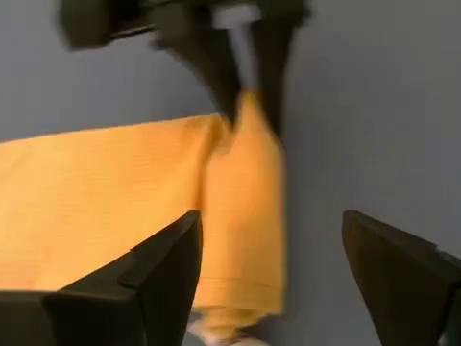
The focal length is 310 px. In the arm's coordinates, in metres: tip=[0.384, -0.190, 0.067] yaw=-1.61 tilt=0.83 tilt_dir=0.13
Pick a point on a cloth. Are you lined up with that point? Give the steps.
Cloth: at (52, 201)
Going straight down, the gripper lands at: (285, 270)
Gap right in the picture ~ -0.167 m
Gap up in the picture ~ 0.053 m
Picture right, in the arm's axes = (cos(yaw), sin(yaw)) = (cos(-1.61), sin(-1.61)) = (-0.039, -0.999)
Picture up, in the arm's axes = (-sin(yaw), cos(yaw)) = (0.999, -0.039)
Move = gap right * picture right + gap up * picture up = -0.167 * (-0.039, -0.999) + 0.053 * (0.999, -0.039) = (0.059, 0.165) m
Target = tip + move = (0.384, -0.190) + (0.059, 0.165) = (0.443, -0.025) m
Length of the move = sqrt(0.059**2 + 0.165**2) = 0.175 m
Lined up (within 0.02 m)? 0.175 >= 0.02, so no
